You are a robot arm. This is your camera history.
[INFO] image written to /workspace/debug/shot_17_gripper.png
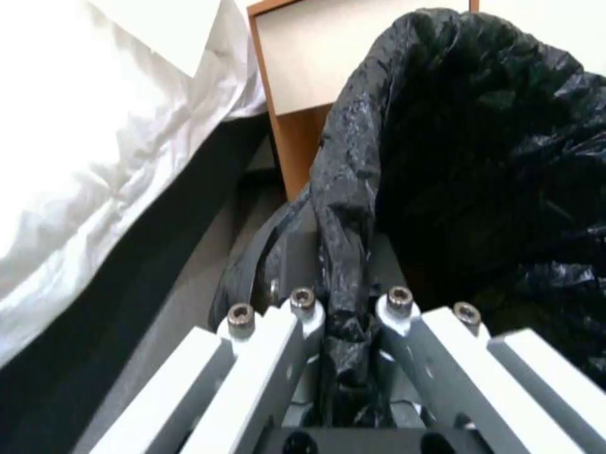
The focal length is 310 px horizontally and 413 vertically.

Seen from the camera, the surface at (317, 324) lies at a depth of 9 cm.
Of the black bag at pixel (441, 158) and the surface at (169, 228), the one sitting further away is the surface at (169, 228).
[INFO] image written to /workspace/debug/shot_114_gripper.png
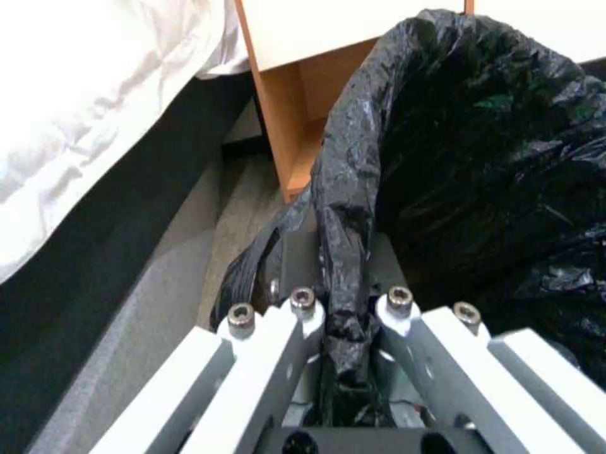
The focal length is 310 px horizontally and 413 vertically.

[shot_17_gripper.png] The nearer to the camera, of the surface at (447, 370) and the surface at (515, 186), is the surface at (447, 370).
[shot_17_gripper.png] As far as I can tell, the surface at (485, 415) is 6 cm from the camera.
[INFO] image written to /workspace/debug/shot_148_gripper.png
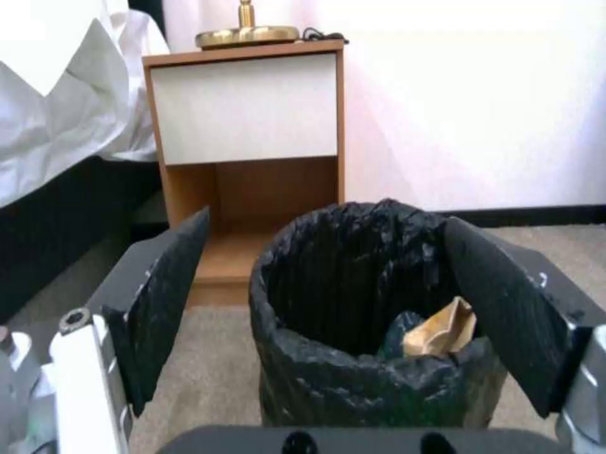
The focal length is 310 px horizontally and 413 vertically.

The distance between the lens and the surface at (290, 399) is 27 cm.
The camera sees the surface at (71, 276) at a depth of 60 cm.
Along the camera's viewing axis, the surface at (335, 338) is 47 cm out.
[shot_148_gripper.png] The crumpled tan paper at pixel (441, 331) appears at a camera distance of 33 cm.
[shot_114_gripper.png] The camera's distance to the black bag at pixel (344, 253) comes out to 10 cm.
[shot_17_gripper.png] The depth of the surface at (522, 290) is 19 cm.
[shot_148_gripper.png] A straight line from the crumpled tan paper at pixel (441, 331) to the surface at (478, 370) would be 9 cm long.
